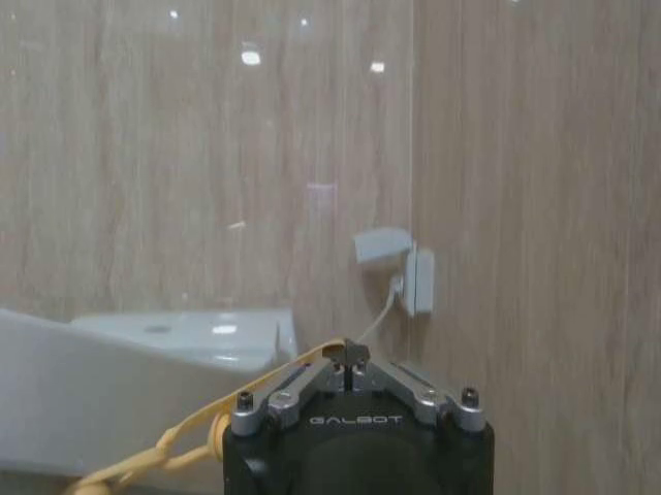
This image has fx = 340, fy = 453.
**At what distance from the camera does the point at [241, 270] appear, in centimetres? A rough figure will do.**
73

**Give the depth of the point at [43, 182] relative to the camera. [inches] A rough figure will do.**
27

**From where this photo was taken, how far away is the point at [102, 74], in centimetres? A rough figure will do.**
70

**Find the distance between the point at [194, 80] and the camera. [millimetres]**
712

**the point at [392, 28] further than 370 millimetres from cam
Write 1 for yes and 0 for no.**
1

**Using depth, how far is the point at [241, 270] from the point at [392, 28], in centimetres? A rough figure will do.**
52

